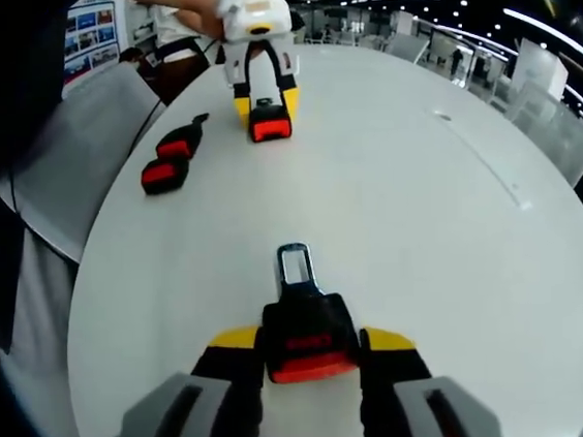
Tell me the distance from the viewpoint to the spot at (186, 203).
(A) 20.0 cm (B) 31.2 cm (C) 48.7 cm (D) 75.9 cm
(A) 20.0 cm
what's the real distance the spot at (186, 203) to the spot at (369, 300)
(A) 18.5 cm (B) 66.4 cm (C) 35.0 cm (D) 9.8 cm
(A) 18.5 cm
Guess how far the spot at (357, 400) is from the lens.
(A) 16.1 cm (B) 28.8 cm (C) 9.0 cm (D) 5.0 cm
(C) 9.0 cm
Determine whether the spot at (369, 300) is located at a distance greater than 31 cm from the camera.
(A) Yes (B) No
(B) No
